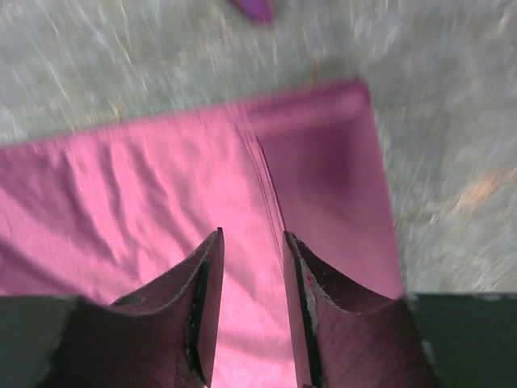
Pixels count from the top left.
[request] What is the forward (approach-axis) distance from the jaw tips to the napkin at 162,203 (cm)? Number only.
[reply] 3.9
